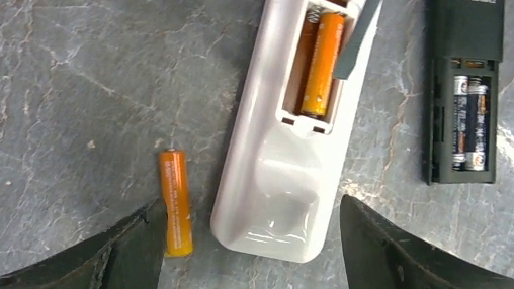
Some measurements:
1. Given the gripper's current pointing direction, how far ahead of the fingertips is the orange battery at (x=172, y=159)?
2.3 cm
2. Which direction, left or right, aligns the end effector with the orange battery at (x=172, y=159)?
Left
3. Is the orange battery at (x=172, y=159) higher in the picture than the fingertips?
Yes
